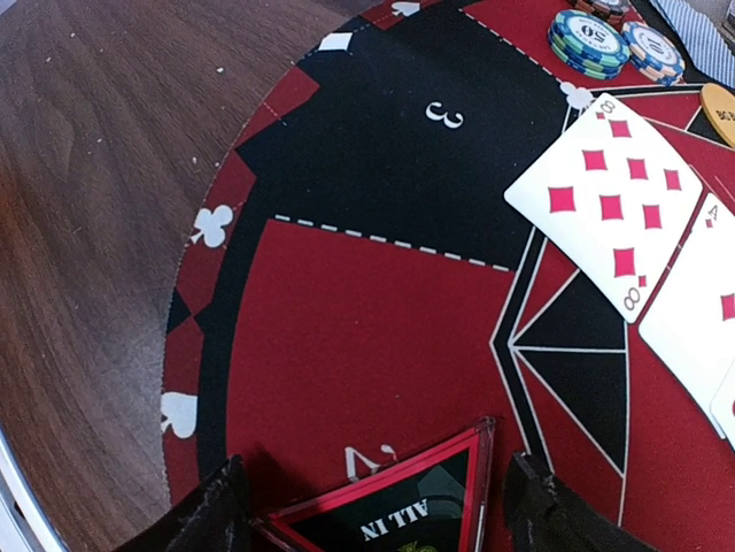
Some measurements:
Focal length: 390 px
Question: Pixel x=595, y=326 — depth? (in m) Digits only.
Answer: 0.108

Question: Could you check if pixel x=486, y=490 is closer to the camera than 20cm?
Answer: yep

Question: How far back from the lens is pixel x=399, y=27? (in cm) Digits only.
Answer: 14.9

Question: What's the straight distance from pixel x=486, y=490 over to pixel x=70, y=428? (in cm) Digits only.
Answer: 13.4

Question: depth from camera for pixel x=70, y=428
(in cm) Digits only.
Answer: 9.7

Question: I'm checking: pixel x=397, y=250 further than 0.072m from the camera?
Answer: yep

